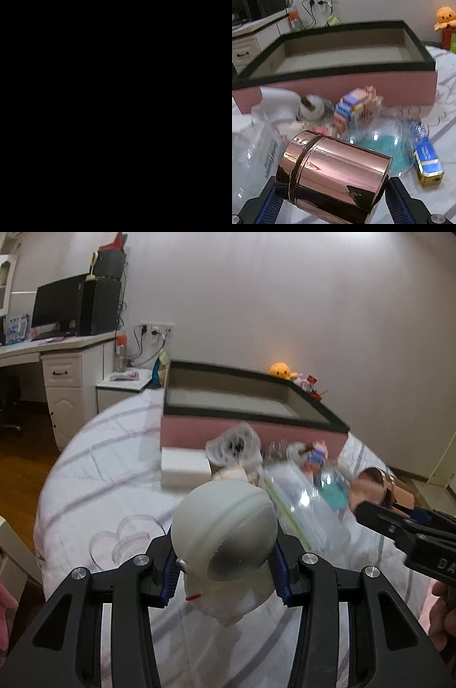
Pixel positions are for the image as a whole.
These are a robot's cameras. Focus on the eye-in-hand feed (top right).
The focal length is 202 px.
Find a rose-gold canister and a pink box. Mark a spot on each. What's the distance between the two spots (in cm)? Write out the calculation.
Rose-gold canister: at (333, 180), depth ≈ 8.9 cm
Pink box: at (337, 84), depth ≈ 23.9 cm
Gap across the image ≈ 7.8 cm
Depth gap = 23.9 − 8.9 = 15.0 cm
Distance = √(gap across the image² + depth gap²) = √(7.8² + 15.0²) = 16.9 cm
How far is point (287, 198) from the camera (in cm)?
10.0
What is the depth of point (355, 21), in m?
1.328
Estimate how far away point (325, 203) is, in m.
0.090
